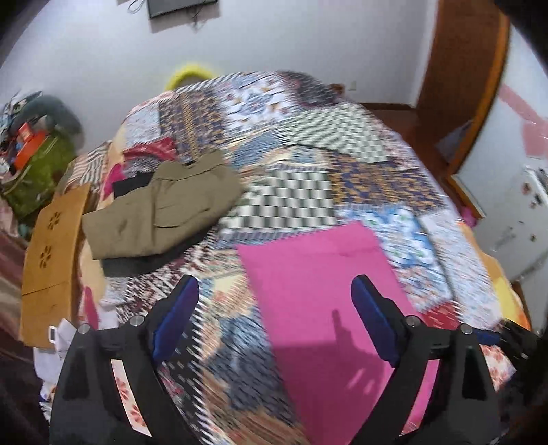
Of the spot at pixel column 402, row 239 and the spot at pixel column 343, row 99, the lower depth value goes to the spot at pixel column 402, row 239.
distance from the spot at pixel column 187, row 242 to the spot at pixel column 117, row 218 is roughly 17.2 cm
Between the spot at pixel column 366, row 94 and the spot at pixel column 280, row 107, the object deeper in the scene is the spot at pixel column 366, row 94.
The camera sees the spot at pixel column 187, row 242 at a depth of 33.5 cm.
